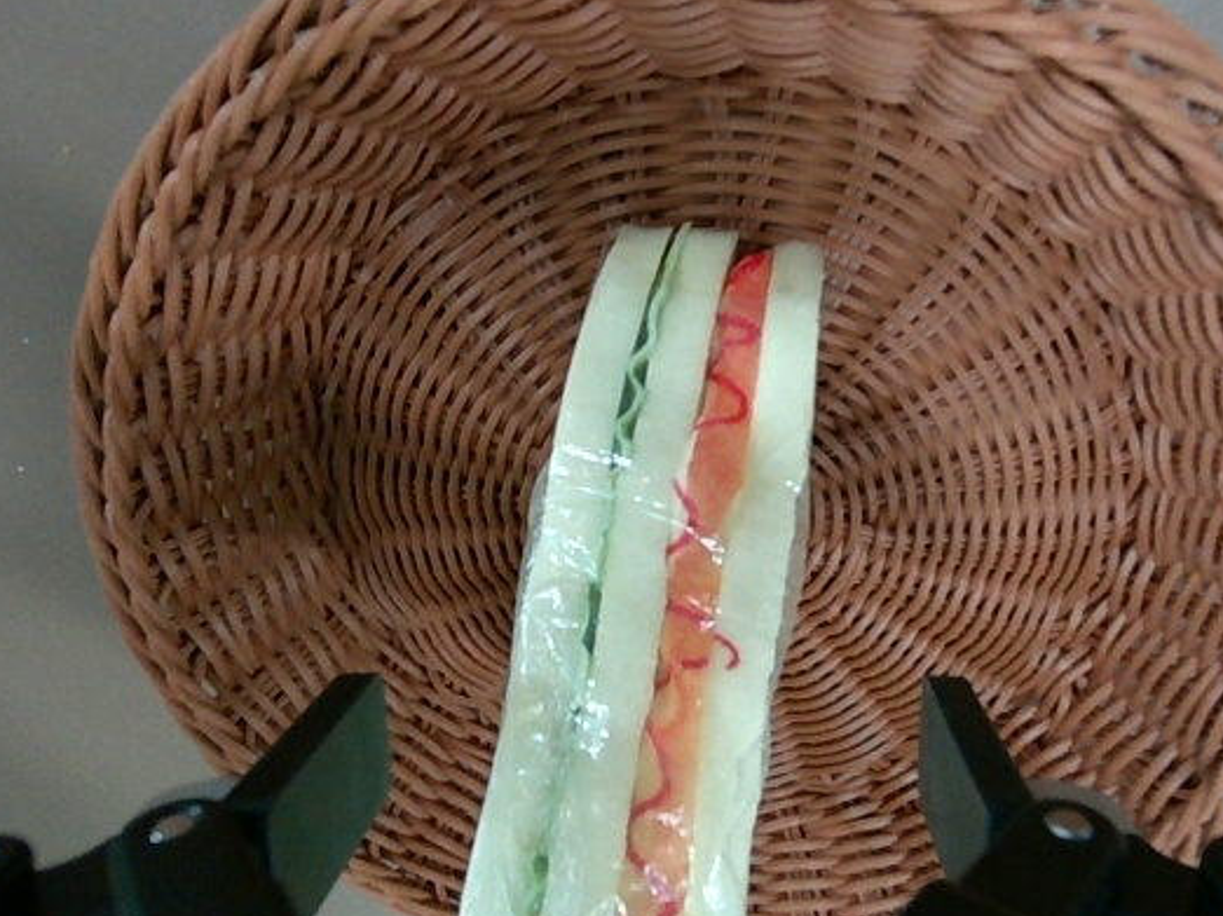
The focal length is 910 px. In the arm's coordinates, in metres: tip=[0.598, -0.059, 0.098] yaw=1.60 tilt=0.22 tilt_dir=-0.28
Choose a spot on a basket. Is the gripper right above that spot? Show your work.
Basket: pixel (1074, 364)
Spot straight below the gripper: (660, 689)
Error right in the picture ≈ 0.093 m
Error up in the picture ≈ 0.033 m
Picture right, in the arm's axes = (cos(yaw), sin(yaw)) = (cos(1.60), sin(1.60)) = (-0.029, 1.000)
Picture up, in the arm's axes = (-sin(yaw), cos(yaw)) = (-1.000, -0.029)
Move = error right × picture right + error up × picture up = 0.093 × (-0.029, 1.000) + 0.033 × (-1.000, -0.029) = (-0.036, 0.092) m
Target = tip + move = (0.598, -0.059) + (-0.036, 0.092) = (0.562, 0.033) m
Length of the move = √((-0.036)² + 0.092²) = 0.099 m
Lined up (within 0.02 m)? 0.099 ≥ 0.02, so no
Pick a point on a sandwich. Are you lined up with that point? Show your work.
Sandwich: pixel (661, 598)
Spot straight below the gripper: (660, 689)
Error right in the picture ≈ 0.000 m
Error up in the picture ≈ 0.013 m
Picture right, in the arm's axes = (cos(yaw), sin(yaw)) = (cos(1.60), sin(1.60)) = (-0.029, 1.000)
Picture up, in the arm's axes = (-sin(yaw), cos(yaw)) = (-1.000, -0.029)
Move = error right × picture right + error up × picture up = 0.000 × (-0.029, 1.000) + 0.013 × (-1.000, -0.029) = (-0.013, 0.000) m
Target = tip + move = (0.598, -0.059) + (-0.013, 0.000) = (0.585, -0.059) m
Length of the move = √((-0.013)² + 0.000²) = 0.013 m
Lined up (within 0.02 m)? 0.013 < 0.02, so yes
